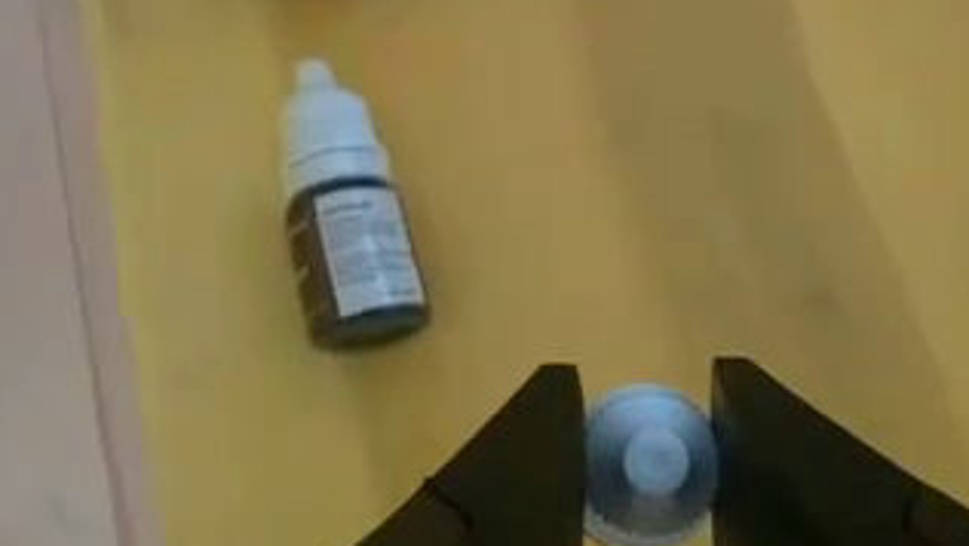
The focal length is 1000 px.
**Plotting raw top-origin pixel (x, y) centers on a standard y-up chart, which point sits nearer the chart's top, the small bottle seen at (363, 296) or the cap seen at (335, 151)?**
the small bottle

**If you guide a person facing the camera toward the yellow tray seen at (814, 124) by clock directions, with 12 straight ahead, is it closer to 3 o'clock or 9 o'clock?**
9 o'clock

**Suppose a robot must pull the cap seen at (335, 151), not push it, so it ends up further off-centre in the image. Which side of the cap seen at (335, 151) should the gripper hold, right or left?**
left

